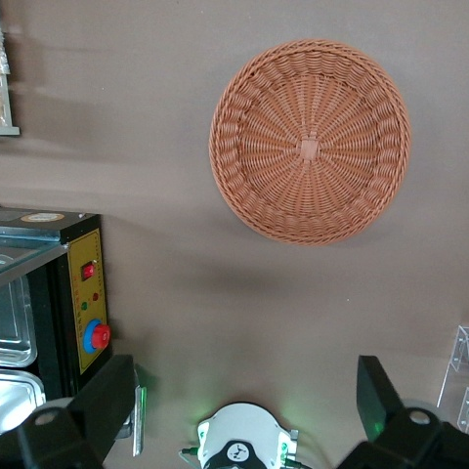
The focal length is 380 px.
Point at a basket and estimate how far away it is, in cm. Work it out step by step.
Location: (310, 134)
Opposite edges: (297, 243), (322, 40)
Size in pixels = √((322 - 297)² + (243 - 40)²) = 205 px
Physical size ≈ 29.1 cm
Depth = focal length × physical size / size in pixels = 380 × 29.1 / 205 = 53.9 cm
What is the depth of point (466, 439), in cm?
10.2
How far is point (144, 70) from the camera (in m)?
0.587
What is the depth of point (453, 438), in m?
0.102
